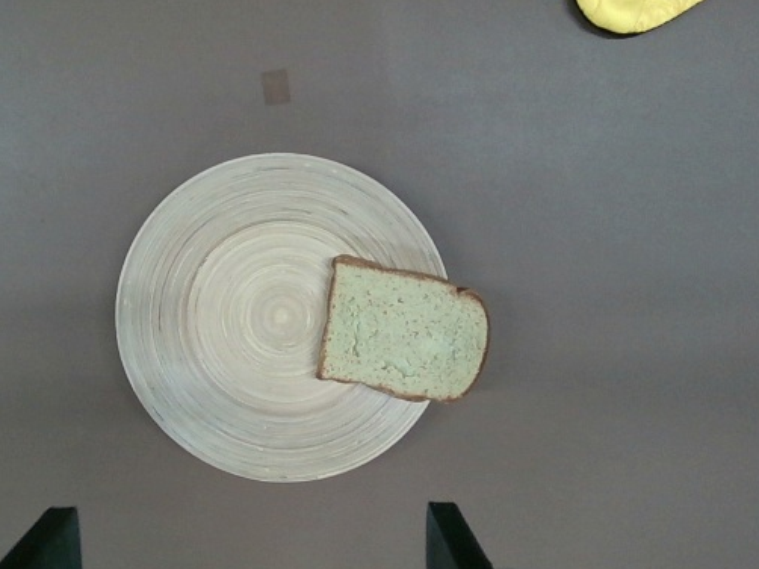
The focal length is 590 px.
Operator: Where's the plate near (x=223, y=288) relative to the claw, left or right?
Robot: Left.
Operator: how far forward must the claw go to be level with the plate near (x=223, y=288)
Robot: Approximately 39.2cm.
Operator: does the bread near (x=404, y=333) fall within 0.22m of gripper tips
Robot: No.
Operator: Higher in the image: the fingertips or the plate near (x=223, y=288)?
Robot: The plate near (x=223, y=288).
